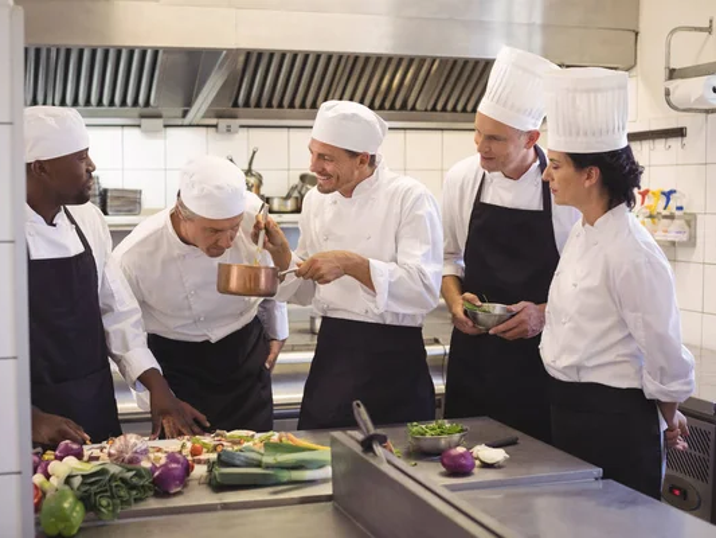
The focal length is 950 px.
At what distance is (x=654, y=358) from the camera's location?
2.36 m

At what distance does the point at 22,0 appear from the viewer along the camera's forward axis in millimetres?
3498

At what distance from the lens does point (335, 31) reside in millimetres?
3966

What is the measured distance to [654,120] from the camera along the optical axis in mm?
4300

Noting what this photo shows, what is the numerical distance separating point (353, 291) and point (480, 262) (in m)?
0.45

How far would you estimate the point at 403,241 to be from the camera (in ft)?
9.71

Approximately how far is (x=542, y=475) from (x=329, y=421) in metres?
0.90

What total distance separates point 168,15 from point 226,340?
1372 millimetres

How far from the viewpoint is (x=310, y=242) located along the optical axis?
321 cm

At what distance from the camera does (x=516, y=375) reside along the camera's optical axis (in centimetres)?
297

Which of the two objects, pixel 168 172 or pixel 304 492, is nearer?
pixel 304 492

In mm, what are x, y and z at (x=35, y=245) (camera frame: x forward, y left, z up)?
(2562, 879, 64)

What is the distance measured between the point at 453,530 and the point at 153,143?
11.6 ft

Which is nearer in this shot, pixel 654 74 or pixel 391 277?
pixel 391 277

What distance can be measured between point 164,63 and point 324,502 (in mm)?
2406

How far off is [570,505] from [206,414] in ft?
4.93

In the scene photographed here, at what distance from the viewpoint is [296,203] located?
4.64 metres

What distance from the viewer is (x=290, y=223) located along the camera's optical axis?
457cm

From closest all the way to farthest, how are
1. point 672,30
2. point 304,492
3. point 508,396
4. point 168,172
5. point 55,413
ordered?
point 304,492
point 55,413
point 508,396
point 672,30
point 168,172

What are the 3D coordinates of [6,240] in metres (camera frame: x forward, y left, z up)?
(1.59, 0.60, 0.05)

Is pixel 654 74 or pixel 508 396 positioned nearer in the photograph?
pixel 508 396

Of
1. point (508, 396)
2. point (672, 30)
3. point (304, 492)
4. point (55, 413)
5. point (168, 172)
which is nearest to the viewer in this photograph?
point (304, 492)

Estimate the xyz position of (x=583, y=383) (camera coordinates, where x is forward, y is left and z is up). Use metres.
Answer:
(2.46, -0.58, -0.30)
